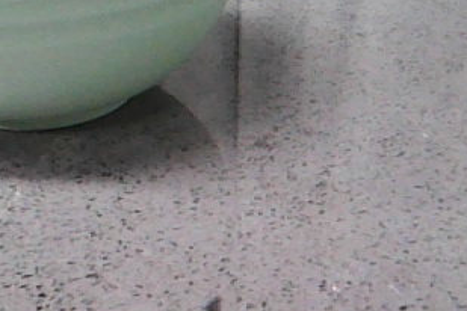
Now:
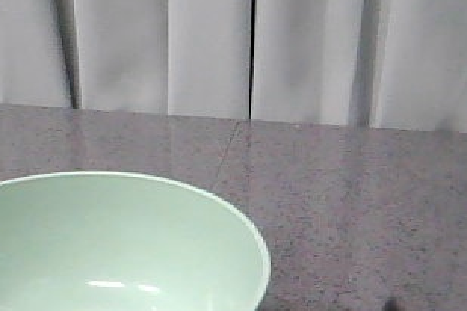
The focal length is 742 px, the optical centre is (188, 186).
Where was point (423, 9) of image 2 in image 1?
out of view
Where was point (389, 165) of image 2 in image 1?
out of view
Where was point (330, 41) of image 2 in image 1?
out of view
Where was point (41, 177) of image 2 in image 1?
out of view
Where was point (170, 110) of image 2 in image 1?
out of view
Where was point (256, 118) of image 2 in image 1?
out of view
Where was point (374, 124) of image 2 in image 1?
out of view
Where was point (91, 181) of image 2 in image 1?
out of view
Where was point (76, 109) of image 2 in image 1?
out of view
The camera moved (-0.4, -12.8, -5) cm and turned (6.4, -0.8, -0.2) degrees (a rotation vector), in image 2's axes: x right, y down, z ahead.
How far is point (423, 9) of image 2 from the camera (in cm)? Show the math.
Same point in image 1: out of view, so can't triangulate
Estimated depth ≈ 69.5 cm
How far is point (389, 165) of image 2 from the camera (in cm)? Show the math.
Same point in image 1: out of view, so can't triangulate
Estimated depth ≈ 68.3 cm
